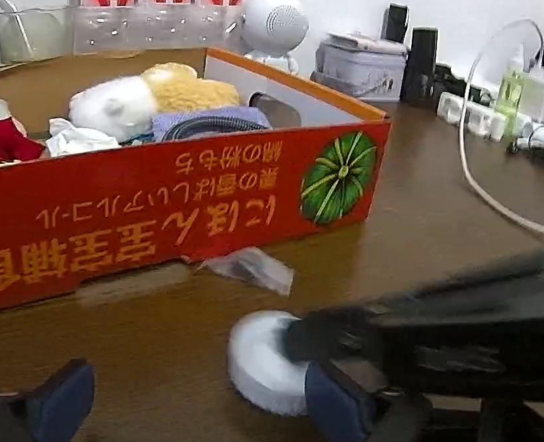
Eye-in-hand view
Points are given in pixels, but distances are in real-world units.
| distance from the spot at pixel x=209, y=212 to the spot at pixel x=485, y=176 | 13 inches |
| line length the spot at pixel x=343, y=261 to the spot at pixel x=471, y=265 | 3 inches |
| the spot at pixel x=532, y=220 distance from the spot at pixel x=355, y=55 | 13 inches |
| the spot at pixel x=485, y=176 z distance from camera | 17 inches |
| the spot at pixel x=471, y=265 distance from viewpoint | 11 inches |
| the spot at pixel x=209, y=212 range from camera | 9 inches |
